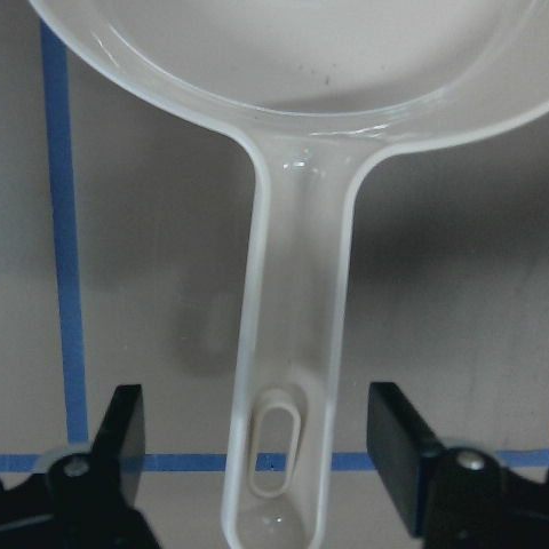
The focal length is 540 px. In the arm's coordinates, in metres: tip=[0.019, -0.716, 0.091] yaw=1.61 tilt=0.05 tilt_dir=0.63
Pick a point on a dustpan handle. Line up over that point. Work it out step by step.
Dustpan handle: at (288, 342)
Where the gripper would land: (254, 387)
Gap right in the picture ≈ 0.012 m
Gap up in the picture ≈ 0.013 m
Picture right, in the arm's axes = (cos(yaw), sin(yaw)) = (cos(1.61), sin(1.61)) = (-0.039, 0.999)
Picture up, in the arm's axes = (-sin(yaw), cos(yaw)) = (-0.999, -0.039)
Move = gap right × picture right + gap up × picture up = 0.012 × (-0.039, 0.999) + 0.013 × (-0.999, -0.039) = (-0.013, 0.011) m
Goal = tip + move = (0.019, -0.716) + (-0.013, 0.011) = (0.006, -0.705) m
Length of the move = √((-0.013)² + 0.011²) = 0.017 m
Lined up already (within 0.02 m)? 0.017 < 0.02, so yes
